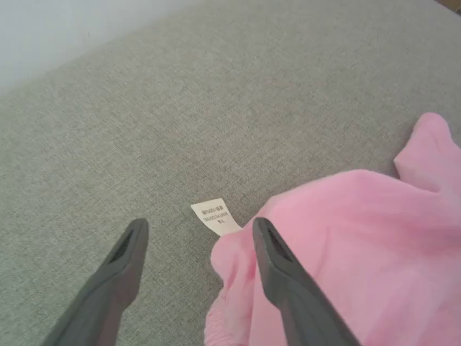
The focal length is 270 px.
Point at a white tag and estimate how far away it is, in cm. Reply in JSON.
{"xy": [210, 210], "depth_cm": 17.9}
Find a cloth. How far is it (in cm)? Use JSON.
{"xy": [424, 249], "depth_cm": 17.0}
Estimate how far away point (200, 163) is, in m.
0.198
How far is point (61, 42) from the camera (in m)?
0.343
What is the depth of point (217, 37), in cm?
28.4
